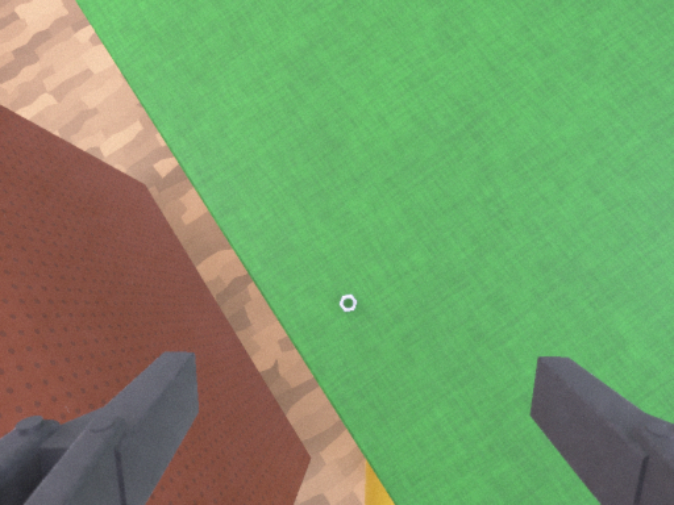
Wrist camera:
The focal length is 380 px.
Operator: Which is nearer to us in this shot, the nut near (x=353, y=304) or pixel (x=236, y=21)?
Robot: The nut near (x=353, y=304).
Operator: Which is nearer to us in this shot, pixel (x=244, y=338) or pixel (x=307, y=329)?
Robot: Pixel (x=307, y=329).
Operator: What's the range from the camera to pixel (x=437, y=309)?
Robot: 236mm.
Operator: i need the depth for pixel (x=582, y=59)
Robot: 252mm.
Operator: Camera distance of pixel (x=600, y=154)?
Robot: 242mm.
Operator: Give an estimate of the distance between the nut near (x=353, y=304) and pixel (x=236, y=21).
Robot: 220mm.
